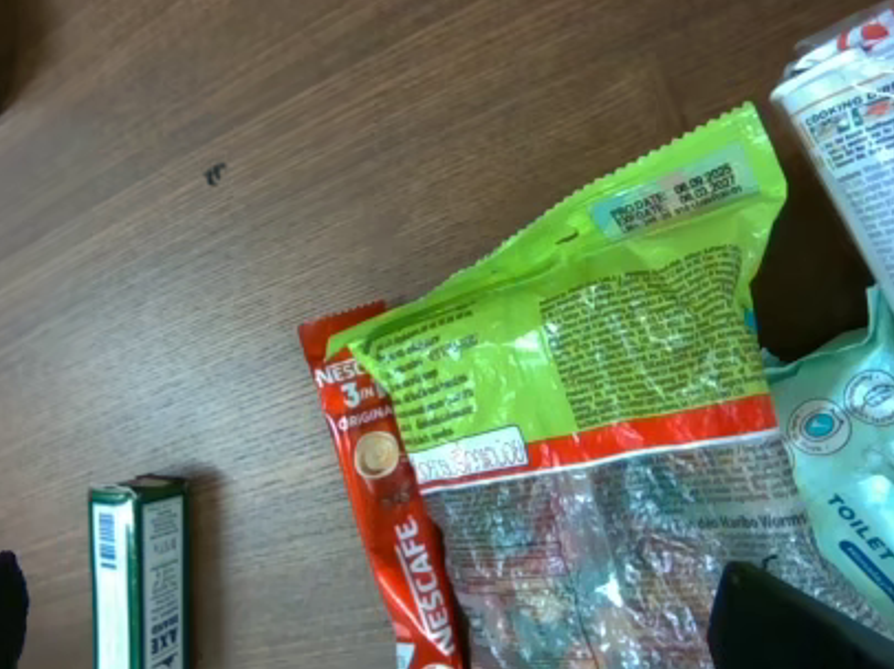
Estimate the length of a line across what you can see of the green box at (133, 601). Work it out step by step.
Real span ≈ 3.8 cm
Opposite edges: (93, 603), (190, 600)
Span in the image = sqrt((190 - 93)^2 + (603 - 600)^2) = 97 px
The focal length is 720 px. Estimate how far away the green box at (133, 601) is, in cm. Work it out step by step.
Depth = focal length * real span / span in the image = 720 * 3.8 / 97 = 28.2 cm
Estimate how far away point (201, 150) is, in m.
0.308
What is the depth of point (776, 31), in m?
0.220
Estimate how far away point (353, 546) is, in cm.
27.6
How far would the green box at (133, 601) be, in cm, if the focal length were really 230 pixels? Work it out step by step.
Depth = focal length * real span / span in the image = 230 * 3.8 / 97 = 9.0 cm
